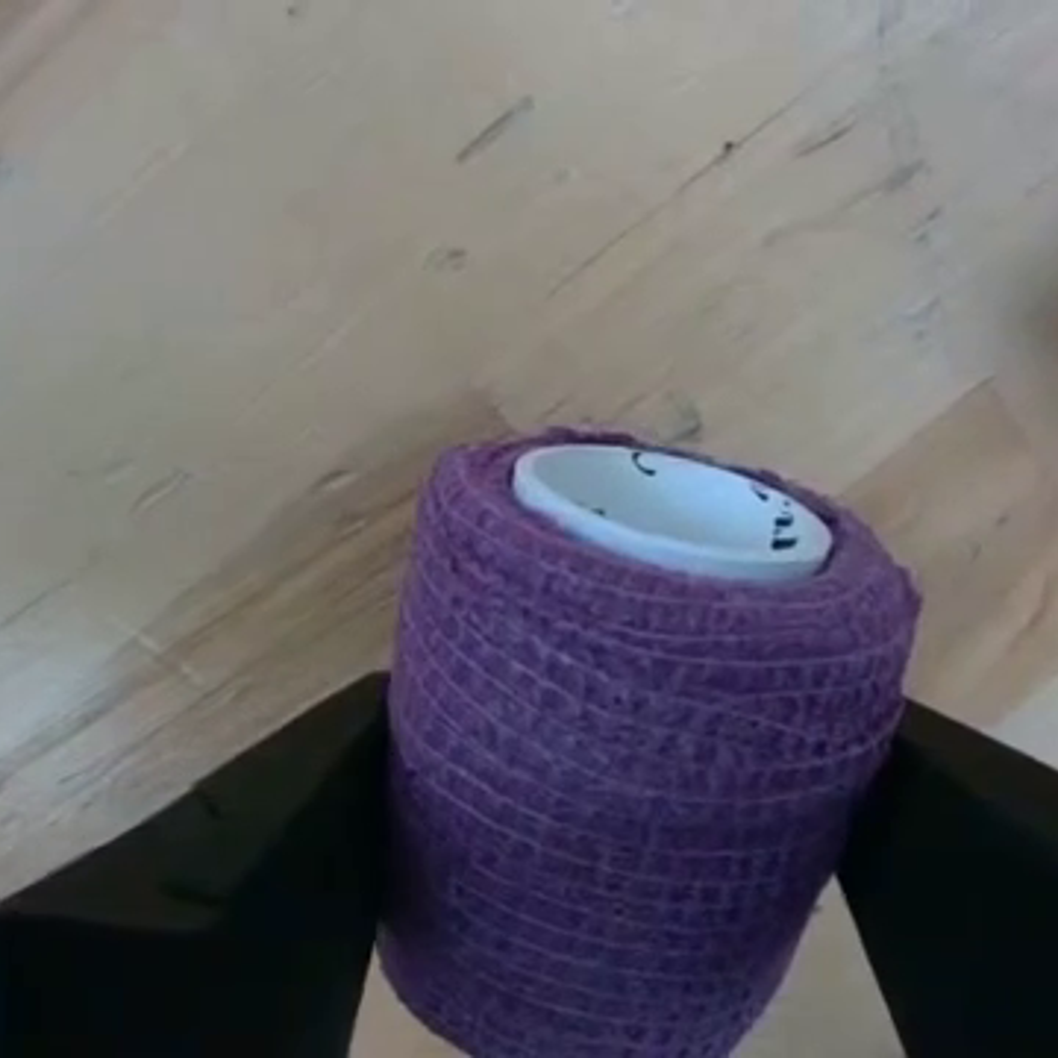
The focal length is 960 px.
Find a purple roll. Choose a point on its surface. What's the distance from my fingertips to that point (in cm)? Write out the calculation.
Where the fingertips would meet: at (613, 705), depth ≈ 11.0 cm
Purple roll: at (645, 709), depth ≈ 7.4 cm
Ahead = object depth - fingertip depth = 7.4 - 11.0 = -3.6 cm
Right of the fingertips ≈ -0.1 cm
Down from the fingertips ≈ -0.6 cm
Straight-line distance = √(ahead² + right² + down²) = √((-3.6)² + (-0.1)² + (-0.6)²) = 3.7 cm
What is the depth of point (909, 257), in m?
0.113
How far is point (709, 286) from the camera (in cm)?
11.2
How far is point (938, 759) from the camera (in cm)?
8.0
